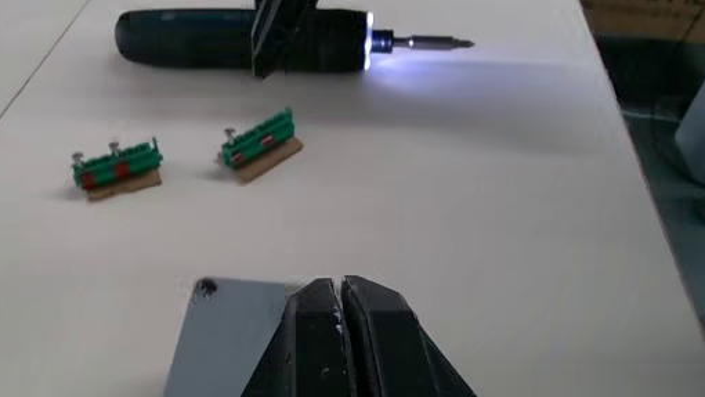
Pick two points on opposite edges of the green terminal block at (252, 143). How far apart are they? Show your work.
Physical size ≈ 4.7 cm
Endpoints: (223, 159), (293, 121)
Size in pixels = sqrt((293 - 223)^2 + (159 - 121)^2) = 80 px
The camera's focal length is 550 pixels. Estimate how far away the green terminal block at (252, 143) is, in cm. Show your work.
Distance = focal length * physical size / size in pixels = 550 * 4.7 / 80 = 32.3 cm
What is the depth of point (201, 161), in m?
0.321
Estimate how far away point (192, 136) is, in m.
0.334
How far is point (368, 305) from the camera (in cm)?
7.9
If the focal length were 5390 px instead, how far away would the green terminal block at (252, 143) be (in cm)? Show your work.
Distance = focal length * physical size / size in pixels = 5390 * 4.7 / 80 = 316.7 cm
